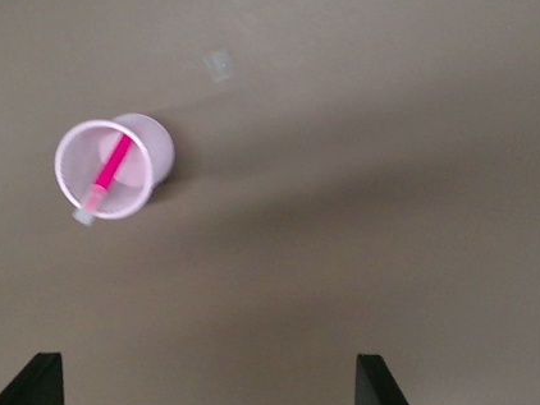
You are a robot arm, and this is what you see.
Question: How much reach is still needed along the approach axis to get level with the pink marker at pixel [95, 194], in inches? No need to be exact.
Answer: Approximately 11 in.

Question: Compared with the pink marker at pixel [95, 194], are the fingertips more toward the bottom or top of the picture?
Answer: The fingertips are closer to the bottom edge than the pink marker at pixel [95, 194].

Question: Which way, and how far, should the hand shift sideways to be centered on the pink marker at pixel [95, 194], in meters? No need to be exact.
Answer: Maybe 0.12 m to the left.

